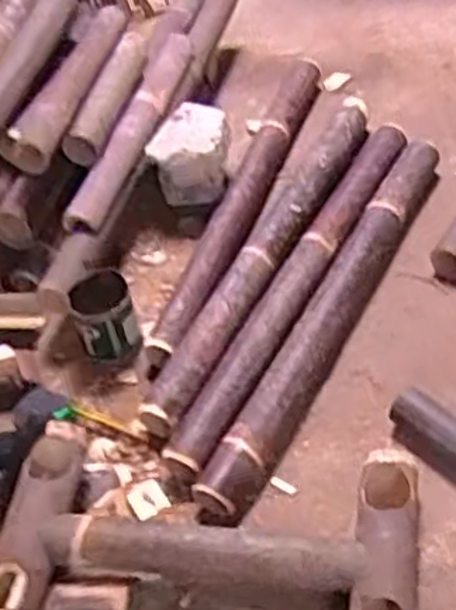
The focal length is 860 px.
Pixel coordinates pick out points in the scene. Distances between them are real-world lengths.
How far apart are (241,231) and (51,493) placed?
582 mm

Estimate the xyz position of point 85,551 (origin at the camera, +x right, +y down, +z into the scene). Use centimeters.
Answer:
(-17.2, 30.0, 106.7)

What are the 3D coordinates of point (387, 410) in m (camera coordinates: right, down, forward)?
(0.235, 0.155, 1.248)

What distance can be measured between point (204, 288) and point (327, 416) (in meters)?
0.303

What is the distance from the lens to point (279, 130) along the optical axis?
169.4 cm

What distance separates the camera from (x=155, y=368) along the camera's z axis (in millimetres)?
1375

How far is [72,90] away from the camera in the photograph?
5.126 ft

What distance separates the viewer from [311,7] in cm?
204.9

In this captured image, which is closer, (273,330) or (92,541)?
(92,541)

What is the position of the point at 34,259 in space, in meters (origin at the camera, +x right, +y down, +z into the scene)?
(-0.323, -0.075, 1.503)

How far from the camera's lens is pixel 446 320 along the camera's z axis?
4.483 ft

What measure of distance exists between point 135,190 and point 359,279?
1.407ft

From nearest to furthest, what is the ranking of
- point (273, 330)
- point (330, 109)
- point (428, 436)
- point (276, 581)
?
point (276, 581) → point (428, 436) → point (273, 330) → point (330, 109)

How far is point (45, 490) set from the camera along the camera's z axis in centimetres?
113.1

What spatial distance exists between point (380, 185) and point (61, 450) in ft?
2.437

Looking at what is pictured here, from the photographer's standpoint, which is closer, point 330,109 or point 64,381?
point 64,381

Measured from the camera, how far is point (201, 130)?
1.572 meters

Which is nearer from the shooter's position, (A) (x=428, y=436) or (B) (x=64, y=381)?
(A) (x=428, y=436)

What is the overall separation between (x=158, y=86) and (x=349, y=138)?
375 millimetres

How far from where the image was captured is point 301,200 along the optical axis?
152.9 centimetres

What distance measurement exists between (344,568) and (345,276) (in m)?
0.526

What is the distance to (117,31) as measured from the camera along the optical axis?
5.641 feet

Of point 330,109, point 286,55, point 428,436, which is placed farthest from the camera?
point 286,55
